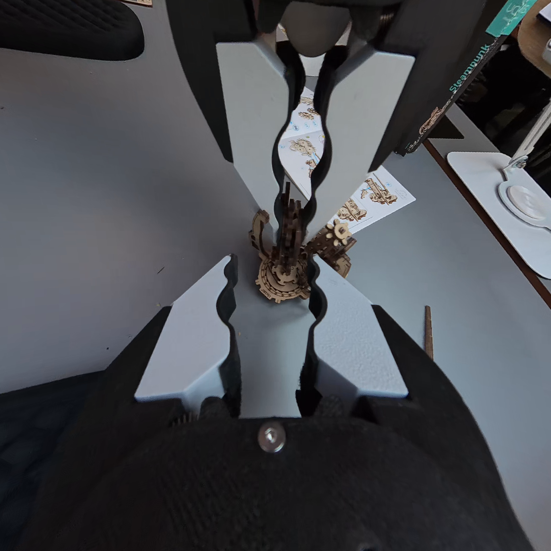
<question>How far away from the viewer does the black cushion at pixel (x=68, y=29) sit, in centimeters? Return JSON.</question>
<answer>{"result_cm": 26.1}</answer>
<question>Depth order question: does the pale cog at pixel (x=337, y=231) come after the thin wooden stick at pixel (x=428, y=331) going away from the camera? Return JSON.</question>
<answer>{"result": false}</answer>
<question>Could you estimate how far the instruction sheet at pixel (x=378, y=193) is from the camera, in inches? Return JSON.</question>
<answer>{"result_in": 11.3}</answer>
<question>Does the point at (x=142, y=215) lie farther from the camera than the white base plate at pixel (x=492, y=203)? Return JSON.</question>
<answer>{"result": false}</answer>
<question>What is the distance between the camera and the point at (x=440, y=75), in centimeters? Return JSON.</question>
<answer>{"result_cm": 7.8}</answer>
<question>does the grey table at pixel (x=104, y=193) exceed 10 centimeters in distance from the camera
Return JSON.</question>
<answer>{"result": true}</answer>
